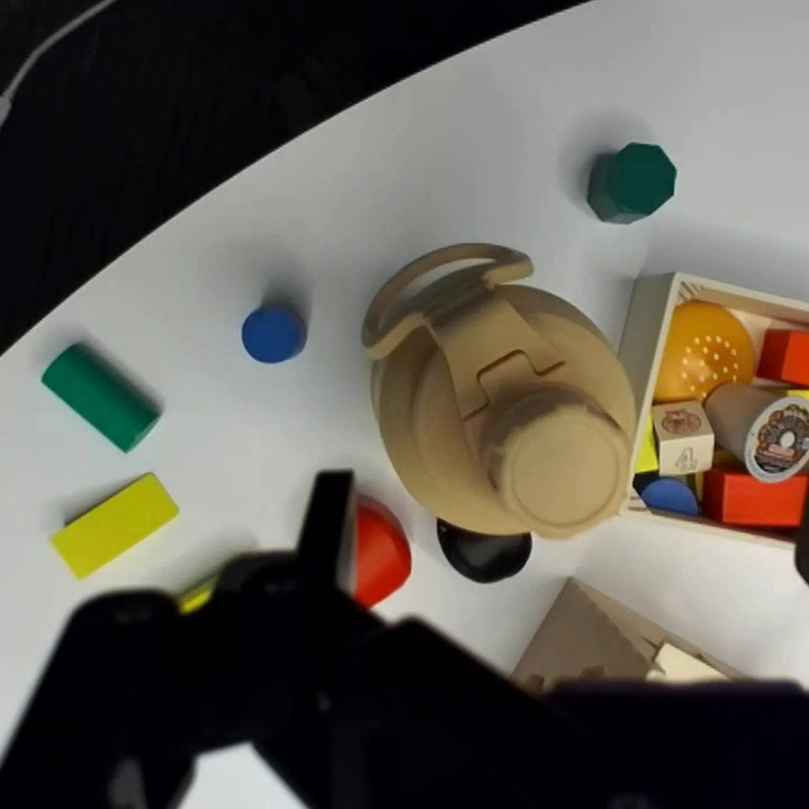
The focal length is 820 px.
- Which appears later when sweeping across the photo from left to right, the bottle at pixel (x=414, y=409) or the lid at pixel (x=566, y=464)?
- The lid.
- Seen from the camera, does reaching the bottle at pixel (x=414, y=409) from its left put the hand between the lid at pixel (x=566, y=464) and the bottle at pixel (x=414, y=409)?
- No.
